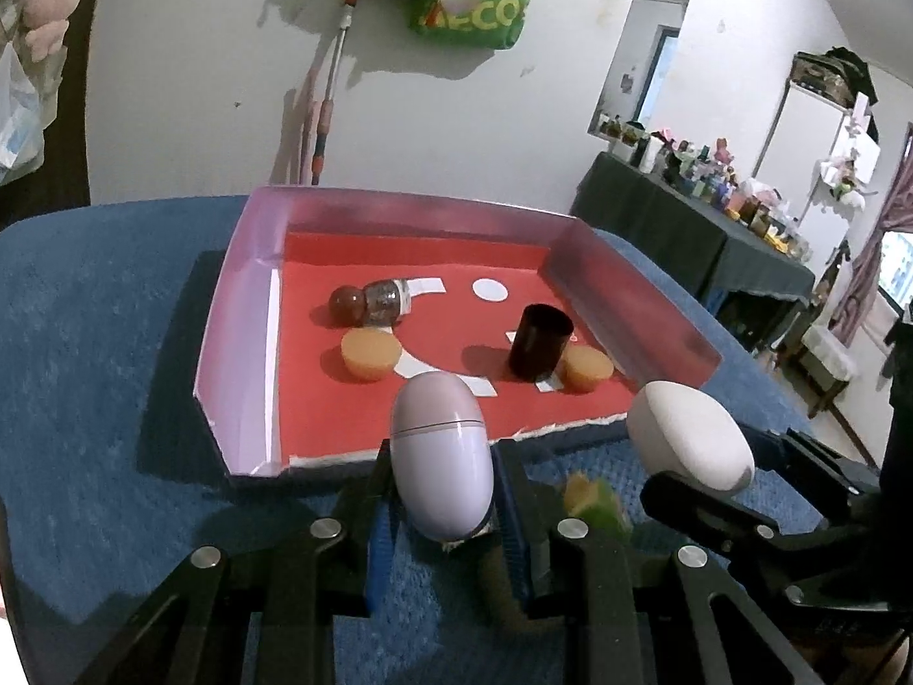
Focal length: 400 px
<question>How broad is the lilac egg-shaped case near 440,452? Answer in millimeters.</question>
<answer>23 millimeters.</answer>
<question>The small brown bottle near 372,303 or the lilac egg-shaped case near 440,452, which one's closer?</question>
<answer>The lilac egg-shaped case.</answer>
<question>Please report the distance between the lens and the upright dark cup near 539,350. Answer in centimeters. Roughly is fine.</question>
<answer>26 centimeters.</answer>
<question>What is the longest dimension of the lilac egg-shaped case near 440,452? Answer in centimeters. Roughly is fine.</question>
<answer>4 centimeters.</answer>
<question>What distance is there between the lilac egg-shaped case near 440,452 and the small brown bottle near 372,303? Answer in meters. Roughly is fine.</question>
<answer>0.20 meters.</answer>
